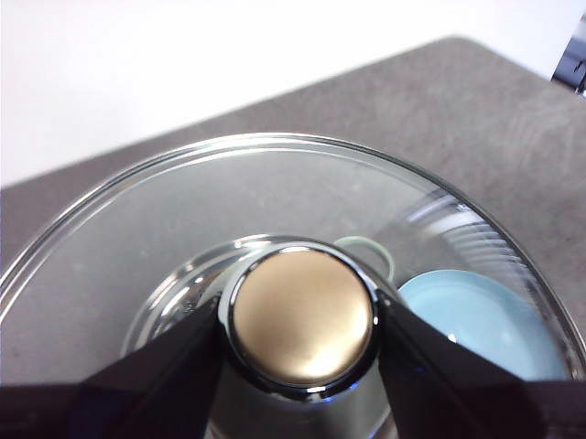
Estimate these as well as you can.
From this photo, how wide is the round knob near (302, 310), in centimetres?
I'd put it at 3.5 centimetres.

